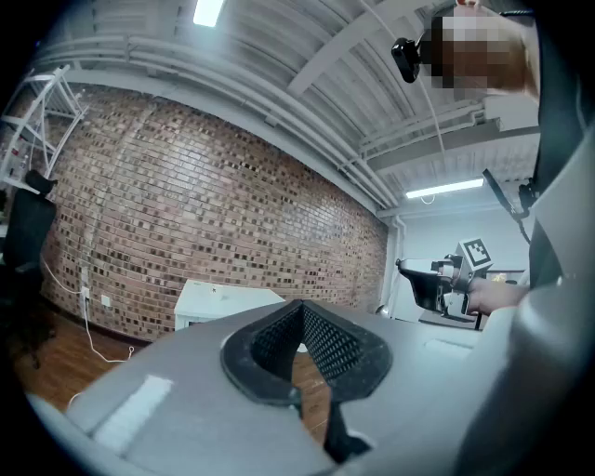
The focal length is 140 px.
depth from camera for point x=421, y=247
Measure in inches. around 98.1 inches
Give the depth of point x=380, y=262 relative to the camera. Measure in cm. around 305.7 centimeters
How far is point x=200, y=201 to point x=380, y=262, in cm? around 357.8 centimeters
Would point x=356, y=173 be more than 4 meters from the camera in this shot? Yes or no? no
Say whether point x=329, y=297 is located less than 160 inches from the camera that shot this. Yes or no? yes
